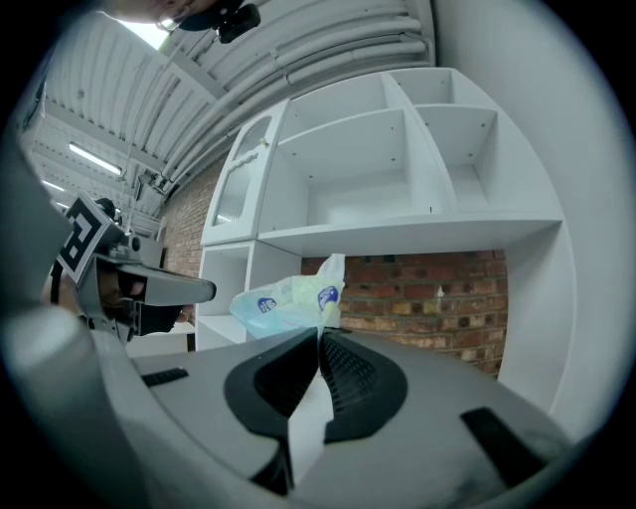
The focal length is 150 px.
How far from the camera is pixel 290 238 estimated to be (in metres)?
0.327

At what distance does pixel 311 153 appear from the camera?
437 millimetres

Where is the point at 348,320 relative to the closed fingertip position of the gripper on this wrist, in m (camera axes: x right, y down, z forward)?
(0.111, 0.188, 0.398)

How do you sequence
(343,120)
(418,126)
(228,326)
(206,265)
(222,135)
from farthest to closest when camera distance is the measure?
(222,135) > (206,265) > (228,326) > (343,120) > (418,126)

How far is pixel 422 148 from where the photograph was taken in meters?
0.236

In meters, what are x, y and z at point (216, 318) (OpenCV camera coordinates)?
(-0.350, 0.222, 0.428)

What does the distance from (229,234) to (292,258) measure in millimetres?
209

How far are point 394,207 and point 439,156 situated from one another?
0.254m

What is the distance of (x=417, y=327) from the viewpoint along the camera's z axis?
409 millimetres

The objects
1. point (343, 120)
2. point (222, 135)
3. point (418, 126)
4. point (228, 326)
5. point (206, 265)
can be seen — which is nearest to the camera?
point (418, 126)

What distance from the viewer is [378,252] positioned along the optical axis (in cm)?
41.6

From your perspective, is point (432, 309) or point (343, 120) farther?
point (432, 309)

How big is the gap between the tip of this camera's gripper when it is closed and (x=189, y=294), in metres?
0.126

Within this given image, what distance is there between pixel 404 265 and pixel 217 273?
0.662 metres

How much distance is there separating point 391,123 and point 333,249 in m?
0.381

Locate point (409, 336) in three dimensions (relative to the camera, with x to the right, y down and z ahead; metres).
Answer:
(0.298, 0.273, 0.412)

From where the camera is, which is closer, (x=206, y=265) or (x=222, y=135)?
(x=206, y=265)

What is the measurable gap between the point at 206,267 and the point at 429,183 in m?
0.670

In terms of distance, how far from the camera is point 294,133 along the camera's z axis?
498 mm

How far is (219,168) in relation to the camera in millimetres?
1300

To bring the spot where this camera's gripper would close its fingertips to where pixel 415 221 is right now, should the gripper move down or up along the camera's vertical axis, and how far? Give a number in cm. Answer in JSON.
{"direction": "up", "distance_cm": 10.3}

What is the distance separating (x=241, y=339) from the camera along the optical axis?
312 mm

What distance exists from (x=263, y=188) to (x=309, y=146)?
203 millimetres

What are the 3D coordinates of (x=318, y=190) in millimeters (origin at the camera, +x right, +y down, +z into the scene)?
(-3, -259, 589)

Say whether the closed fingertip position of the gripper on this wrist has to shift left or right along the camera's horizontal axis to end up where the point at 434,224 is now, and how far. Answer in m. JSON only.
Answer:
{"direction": "right", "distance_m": 0.190}

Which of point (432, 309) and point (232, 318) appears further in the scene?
point (232, 318)

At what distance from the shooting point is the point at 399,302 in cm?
45.0
